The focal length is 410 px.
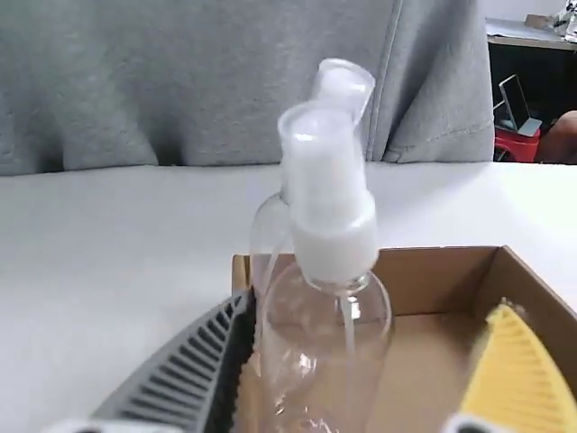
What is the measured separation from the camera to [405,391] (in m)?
0.212

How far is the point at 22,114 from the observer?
0.318m

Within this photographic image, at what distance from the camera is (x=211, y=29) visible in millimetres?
294

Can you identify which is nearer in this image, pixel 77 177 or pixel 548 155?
pixel 77 177

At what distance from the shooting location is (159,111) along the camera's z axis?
338mm

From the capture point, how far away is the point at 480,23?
1.107ft

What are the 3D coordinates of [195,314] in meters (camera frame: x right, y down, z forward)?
(-0.057, 0.058, 0.246)

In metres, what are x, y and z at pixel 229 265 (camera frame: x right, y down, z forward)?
(-0.043, 0.034, 0.285)

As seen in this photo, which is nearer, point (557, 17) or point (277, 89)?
point (277, 89)

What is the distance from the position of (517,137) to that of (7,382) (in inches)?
63.49

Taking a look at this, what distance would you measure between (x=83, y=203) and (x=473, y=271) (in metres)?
0.299

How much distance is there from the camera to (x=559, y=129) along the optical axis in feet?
4.724

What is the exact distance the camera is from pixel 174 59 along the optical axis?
307 mm

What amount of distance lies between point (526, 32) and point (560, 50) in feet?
0.493

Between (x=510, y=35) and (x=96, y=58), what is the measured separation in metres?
1.704

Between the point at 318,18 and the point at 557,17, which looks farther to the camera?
the point at 557,17

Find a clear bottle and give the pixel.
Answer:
[325, 335]

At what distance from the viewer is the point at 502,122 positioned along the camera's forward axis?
1.485 m
